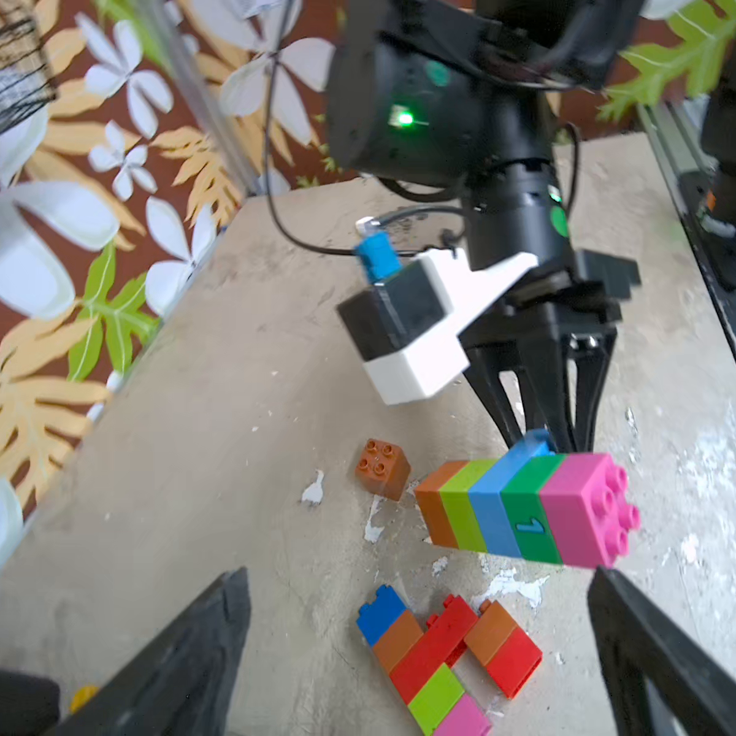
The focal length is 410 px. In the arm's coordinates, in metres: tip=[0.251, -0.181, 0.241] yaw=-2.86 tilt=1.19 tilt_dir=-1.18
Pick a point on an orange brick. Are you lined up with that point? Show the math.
Orange brick: at (393, 645)
Where the gripper would land if lowered vertically: (515, 680)
Offset right in the picture ≈ -0.077 m
Offset up in the picture ≈ 0.020 m
Picture right, in the arm's axes = (cos(yaw), sin(yaw)) = (cos(-2.86), sin(-2.86)) = (-0.961, -0.278)
Picture up, in the arm's axes = (-sin(yaw), cos(yaw)) = (0.278, -0.961)
Move = offset right × picture right + offset up × picture up = -0.077 × (-0.961, -0.278) + 0.020 × (0.278, -0.961) = (0.080, 0.002) m
New position = tip + move = (0.251, -0.181) + (0.080, 0.002) = (0.331, -0.179) m
Length of the move = √(0.080² + 0.002²) = 0.080 m
Lined up (within 0.02 m)? 0.080 ≥ 0.02, so no
